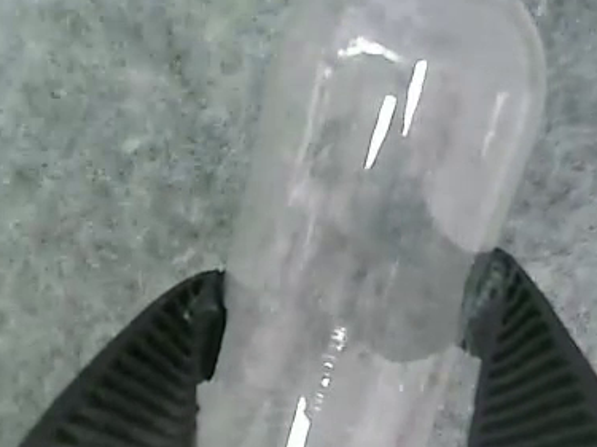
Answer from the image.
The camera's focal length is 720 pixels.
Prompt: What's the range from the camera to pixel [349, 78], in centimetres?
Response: 14.2 cm

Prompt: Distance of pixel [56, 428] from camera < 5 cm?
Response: no

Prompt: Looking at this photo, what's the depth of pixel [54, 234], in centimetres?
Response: 15.4 cm

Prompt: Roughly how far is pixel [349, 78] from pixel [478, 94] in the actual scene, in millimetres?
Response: 28 mm

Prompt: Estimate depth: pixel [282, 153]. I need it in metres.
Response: 0.148 m

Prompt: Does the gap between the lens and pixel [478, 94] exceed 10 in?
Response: no

